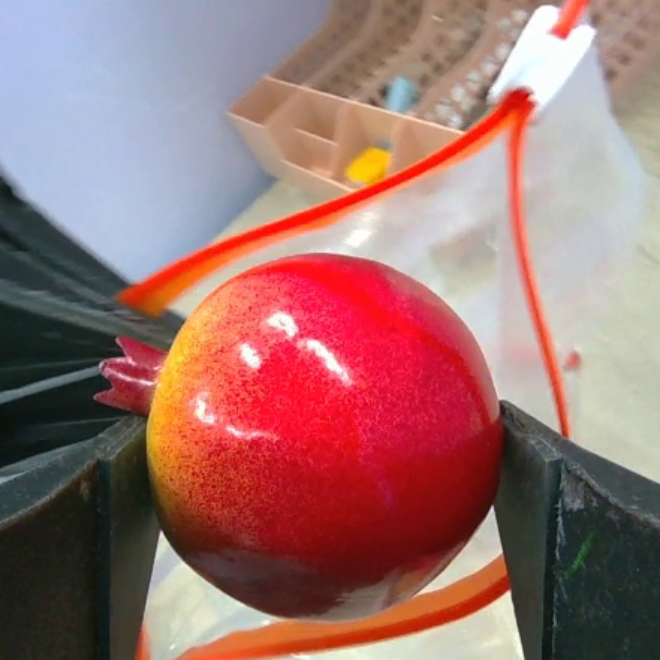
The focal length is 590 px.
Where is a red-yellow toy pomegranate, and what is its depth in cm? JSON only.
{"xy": [295, 389], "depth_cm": 9.7}
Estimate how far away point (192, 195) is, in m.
0.691
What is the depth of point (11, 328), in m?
0.141
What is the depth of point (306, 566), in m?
0.098
